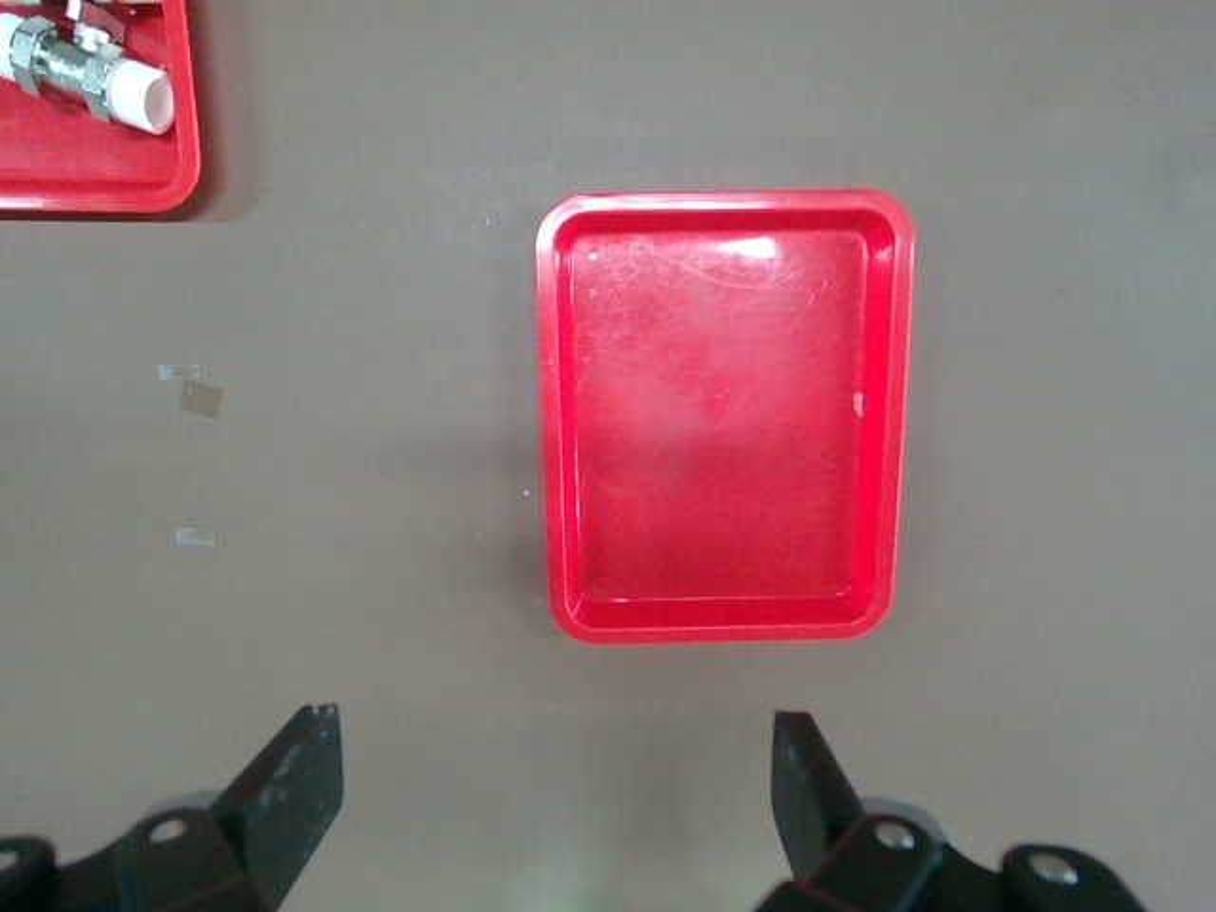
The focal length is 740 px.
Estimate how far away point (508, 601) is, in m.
0.592
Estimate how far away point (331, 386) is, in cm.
55.7
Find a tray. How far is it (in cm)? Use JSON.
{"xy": [724, 331], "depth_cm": 54.7}
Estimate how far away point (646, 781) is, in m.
0.625
